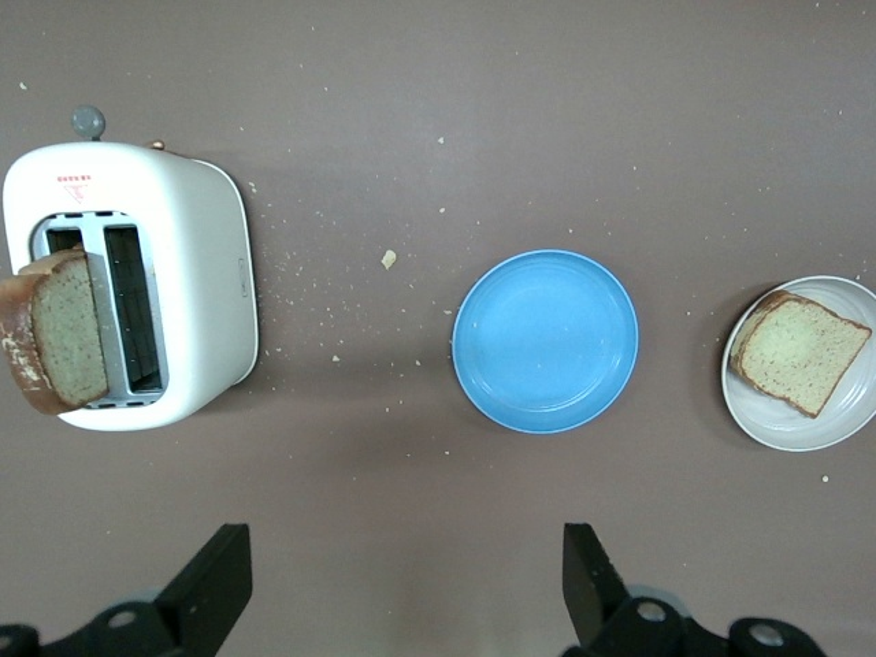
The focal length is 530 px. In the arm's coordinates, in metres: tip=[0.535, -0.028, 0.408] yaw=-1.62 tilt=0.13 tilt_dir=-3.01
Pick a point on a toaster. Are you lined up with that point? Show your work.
Toaster: at (156, 218)
Where the gripper would land: (423, 310)
Offset right in the image ~ -0.194 m
Offset up in the image ~ 0.102 m
Image right, in the arm's axes = (cos(yaw), sin(yaw)) = (cos(-1.62), sin(-1.62)) = (-0.049, -0.999)
Image up, in the arm's axes = (-sin(yaw), cos(yaw)) = (0.999, -0.049)
Move = offset right * image right + offset up * image up = -0.194 * (-0.049, -0.999) + 0.102 * (0.999, -0.049) = (0.111, 0.189) m
Goal = tip + move = (0.535, -0.028) + (0.111, 0.189) = (0.646, 0.161) m
Distance to move = sqrt(0.111**2 + 0.189**2) = 0.219 m
Lined up (within 0.02 m)? 0.219 >= 0.02, so no
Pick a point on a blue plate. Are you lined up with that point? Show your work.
Blue plate: at (545, 331)
Where the gripper would land: (423, 310)
Offset right in the image ~ 0.133 m
Offset up in the image ~ -0.028 m
Image right, in the arm's axes = (cos(yaw), sin(yaw)) = (cos(-1.62), sin(-1.62)) = (-0.049, -0.999)
Image up, in the arm's axes = (-sin(yaw), cos(yaw)) = (0.999, -0.049)
Move = offset right * image right + offset up * image up = 0.133 * (-0.049, -0.999) + (-0.028) * (0.999, -0.049) = (-0.034, -0.131) m
Goal = tip + move = (0.535, -0.028) + (-0.034, -0.131) = (0.501, -0.159) m
Distance to move = sqrt((-0.034)**2 + (-0.131)**2) = 0.135 m
Lined up (within 0.02 m)? 0.135 >= 0.02, so no
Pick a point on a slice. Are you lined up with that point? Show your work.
Slice: at (49, 331)
Where the gripper would land: (423, 310)
Offset right in the image ~ -0.244 m
Offset up in the image ~ 0.029 m, after correcting for the viewing angle (in raw pixels, the point is below the landing spot)
Image right, in the arm's axes = (cos(yaw), sin(yaw)) = (cos(-1.62), sin(-1.62)) = (-0.049, -0.999)
Image up, in the arm's axes = (-sin(yaw), cos(yaw)) = (0.999, -0.049)
Move = offset right * image right + offset up * image up = -0.244 * (-0.049, -0.999) + 0.029 * (0.999, -0.049) = (0.041, 0.242) m
Goal = tip + move = (0.535, -0.028) + (0.041, 0.242) = (0.576, 0.214) m
Distance to move = sqrt(0.041**2 + 0.242**2) = 0.245 m
Lined up (within 0.02 m)? 0.245 >= 0.02, so no
